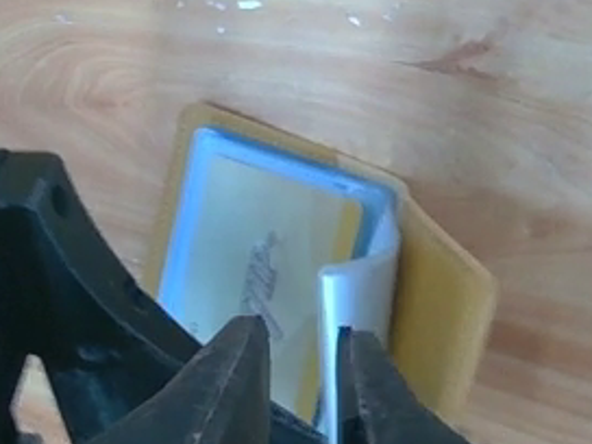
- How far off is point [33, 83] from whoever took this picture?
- That's 0.352 m.
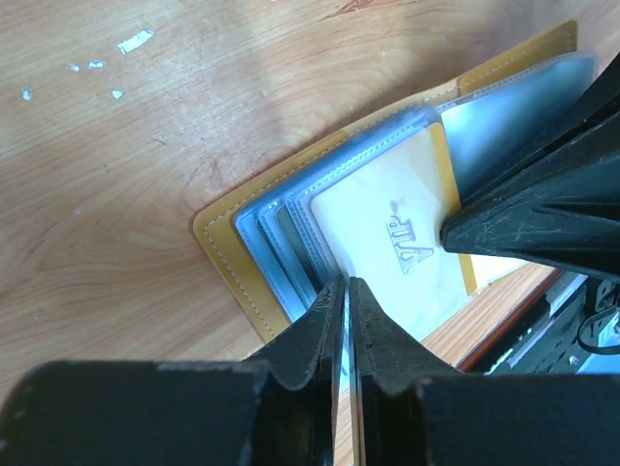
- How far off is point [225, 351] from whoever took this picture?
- That's 0.151 m.
